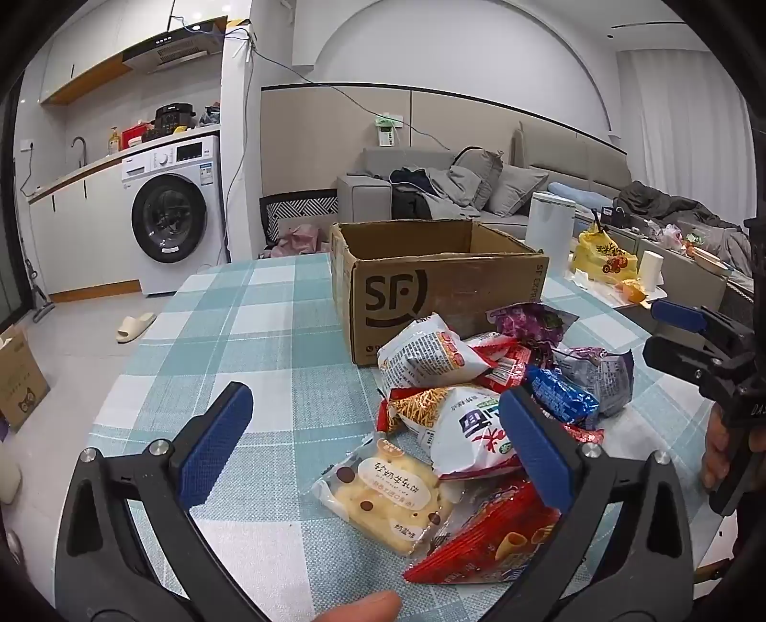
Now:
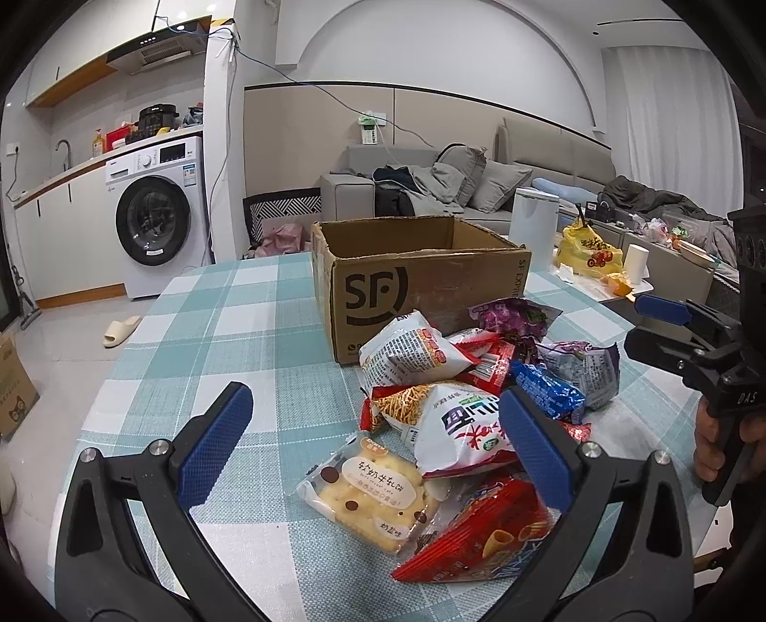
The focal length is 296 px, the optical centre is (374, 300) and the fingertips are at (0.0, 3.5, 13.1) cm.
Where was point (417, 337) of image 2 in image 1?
[436, 339]
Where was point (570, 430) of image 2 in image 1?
[584, 436]
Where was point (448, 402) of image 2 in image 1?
[466, 405]
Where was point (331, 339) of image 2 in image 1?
[349, 340]
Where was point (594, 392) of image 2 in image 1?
[608, 398]
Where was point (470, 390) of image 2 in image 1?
[487, 394]
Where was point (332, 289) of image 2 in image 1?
[352, 290]
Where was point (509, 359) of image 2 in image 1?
[525, 364]
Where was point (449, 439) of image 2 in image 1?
[466, 442]
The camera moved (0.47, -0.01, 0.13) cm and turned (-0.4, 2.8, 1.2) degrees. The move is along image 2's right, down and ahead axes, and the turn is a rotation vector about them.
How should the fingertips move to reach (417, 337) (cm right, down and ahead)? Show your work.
Same point in image 1: (436, 339)
Lens distortion: small
Without the rotation = (436, 339) rotated by (0.4, -2.8, -1.2) degrees = (422, 335)
Parallax in x = 422 - 417 = 5 px, too small to triangulate
Estimated depth ≈ 24.2 cm
Right of the camera = (x - centre x) · depth / focal length = (417 - 374) · 24.2 / 296 = 3.5 cm
Down from the camera = (y - centre y) · depth / focal length = (337 - 300) · 24.2 / 296 = 3.0 cm
Offset = (right, down, depth) - fingertips = (3.5, 3.0, 24.2) - (0.0, 3.5, 13.1) = (3.5, -0.5, 11.1) cm
Would closing now pinch that exact spot? no
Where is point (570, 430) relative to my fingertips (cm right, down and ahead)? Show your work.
Same point in image 1: (584, 436)
Lens distortion: too large to triangulate
Estimated depth ≈ 18.5 cm
Right of the camera ≈ 16.1 cm
Down from the camera ≈ 10.7 cm
Offset = (right, down, depth) - fingertips = (16.1, 10.7, 18.5) - (0.0, 3.5, 13.1) = (16.1, 7.2, 5.4) cm
Would closing now pinch that exact spot? no
